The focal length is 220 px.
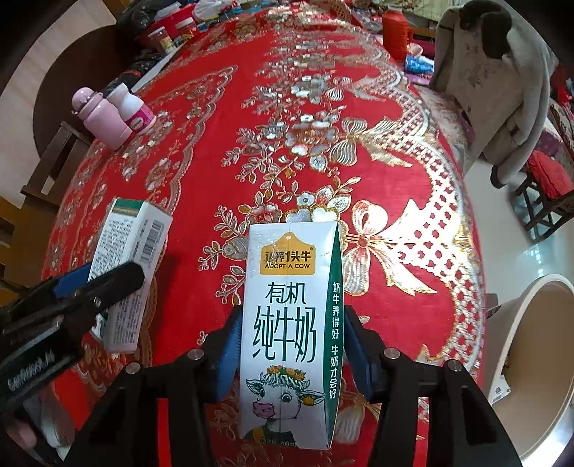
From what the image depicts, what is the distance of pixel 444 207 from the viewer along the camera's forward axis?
133mm

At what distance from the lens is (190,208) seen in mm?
185

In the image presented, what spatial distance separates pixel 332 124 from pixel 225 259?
15.6cm

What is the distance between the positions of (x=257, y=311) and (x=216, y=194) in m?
0.122

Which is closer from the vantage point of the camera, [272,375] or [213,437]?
[272,375]

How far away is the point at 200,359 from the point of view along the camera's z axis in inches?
2.86

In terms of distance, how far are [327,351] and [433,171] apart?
6.31 inches

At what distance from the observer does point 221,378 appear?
72 mm

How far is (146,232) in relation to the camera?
0.115 m

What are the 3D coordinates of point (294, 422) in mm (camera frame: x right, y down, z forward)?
(3, 76, 79)

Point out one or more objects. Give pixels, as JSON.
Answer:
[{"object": "pale round waste bin", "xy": [531, 363]}]

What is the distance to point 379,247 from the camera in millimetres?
136

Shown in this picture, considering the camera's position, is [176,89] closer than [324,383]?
No

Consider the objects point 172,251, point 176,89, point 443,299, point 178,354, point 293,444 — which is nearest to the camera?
point 293,444

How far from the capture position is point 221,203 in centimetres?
17.7

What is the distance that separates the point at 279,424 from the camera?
3.14 inches

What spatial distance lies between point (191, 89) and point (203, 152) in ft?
0.779

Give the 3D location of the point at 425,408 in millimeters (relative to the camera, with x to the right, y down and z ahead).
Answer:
(87, 96, 94)
